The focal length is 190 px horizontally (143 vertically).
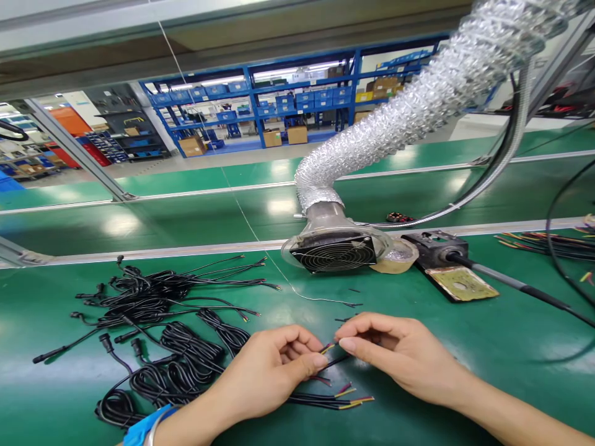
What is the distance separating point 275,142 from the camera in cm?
422.5

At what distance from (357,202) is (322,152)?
40.5cm

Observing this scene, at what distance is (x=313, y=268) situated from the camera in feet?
1.15

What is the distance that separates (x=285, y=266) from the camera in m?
0.42

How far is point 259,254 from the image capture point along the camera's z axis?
1.494ft

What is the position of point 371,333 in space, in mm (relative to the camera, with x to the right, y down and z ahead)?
(89, 180, 242)

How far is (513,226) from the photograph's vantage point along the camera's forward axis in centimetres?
49.6

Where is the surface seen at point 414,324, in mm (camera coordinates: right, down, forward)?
(115, 134, 201)

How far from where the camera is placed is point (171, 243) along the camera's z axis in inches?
33.81

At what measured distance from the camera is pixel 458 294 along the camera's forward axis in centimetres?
32.5

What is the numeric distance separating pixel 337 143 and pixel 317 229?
0.18 m

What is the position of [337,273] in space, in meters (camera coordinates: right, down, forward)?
(0.078, 0.133, 0.390)

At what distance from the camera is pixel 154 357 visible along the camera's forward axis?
0.28 meters

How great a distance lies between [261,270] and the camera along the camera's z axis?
1.313 ft
